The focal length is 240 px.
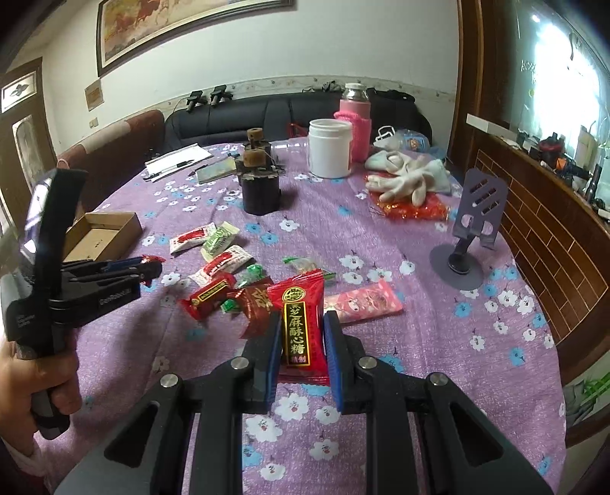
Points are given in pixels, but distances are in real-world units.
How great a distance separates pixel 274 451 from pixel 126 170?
5.734ft

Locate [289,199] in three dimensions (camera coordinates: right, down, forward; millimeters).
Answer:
(-23, -90, 365)

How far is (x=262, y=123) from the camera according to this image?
1.267 meters

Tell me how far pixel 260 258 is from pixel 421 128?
57.24 inches

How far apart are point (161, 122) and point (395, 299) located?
2079 mm

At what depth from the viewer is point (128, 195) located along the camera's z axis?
45.4cm

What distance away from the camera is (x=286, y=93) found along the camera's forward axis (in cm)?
132.5

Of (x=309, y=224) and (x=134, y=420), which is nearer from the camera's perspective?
(x=134, y=420)

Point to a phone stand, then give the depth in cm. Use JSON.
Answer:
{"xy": [471, 232], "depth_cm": 21.4}

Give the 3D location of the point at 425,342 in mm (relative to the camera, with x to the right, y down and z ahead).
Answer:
(111, 79, 183)

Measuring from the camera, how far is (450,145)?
1.205 meters

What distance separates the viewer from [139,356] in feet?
0.580

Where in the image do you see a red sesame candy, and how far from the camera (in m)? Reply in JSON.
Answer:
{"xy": [304, 327], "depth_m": 0.106}

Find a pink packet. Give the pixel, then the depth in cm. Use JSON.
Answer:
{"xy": [363, 301], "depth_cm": 20.7}

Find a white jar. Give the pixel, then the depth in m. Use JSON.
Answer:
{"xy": [329, 149], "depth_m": 0.391}

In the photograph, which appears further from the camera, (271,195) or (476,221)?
(271,195)

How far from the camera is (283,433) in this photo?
136 mm

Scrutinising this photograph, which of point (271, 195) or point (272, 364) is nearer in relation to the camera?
point (272, 364)

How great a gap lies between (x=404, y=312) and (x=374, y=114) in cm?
139.2

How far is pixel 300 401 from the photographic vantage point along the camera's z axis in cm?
15.7

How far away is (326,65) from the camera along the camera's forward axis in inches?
46.42
